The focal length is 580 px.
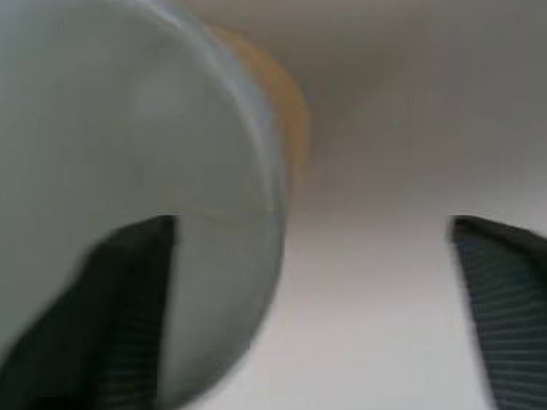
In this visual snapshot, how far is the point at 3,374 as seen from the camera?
0.064 meters

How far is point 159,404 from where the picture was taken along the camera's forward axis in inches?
3.57

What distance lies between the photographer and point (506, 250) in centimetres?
8.4

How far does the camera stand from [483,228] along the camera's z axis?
0.305 ft

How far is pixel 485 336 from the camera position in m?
0.092

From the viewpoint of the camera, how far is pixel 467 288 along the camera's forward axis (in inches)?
3.91

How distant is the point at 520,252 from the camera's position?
0.081 meters
